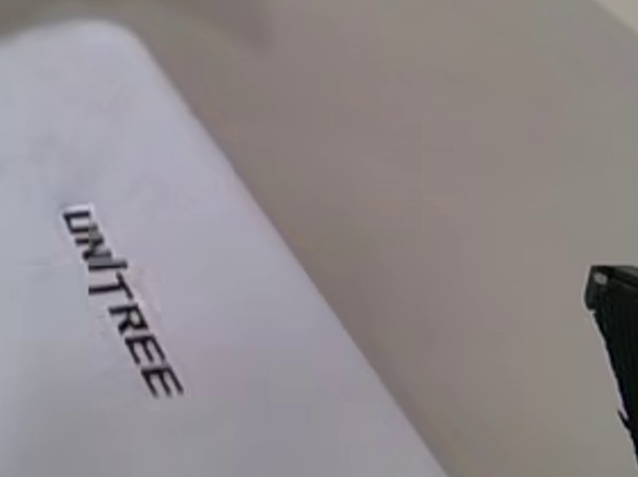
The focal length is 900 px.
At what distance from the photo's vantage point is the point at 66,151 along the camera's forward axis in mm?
221

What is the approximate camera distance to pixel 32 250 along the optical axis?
200 mm

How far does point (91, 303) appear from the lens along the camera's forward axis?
0.637 feet

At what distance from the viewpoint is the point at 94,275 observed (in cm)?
19.9

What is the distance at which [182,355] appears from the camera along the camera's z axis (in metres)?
0.19

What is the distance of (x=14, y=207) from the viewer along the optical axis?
8.15 inches

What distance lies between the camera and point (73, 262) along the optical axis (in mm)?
200
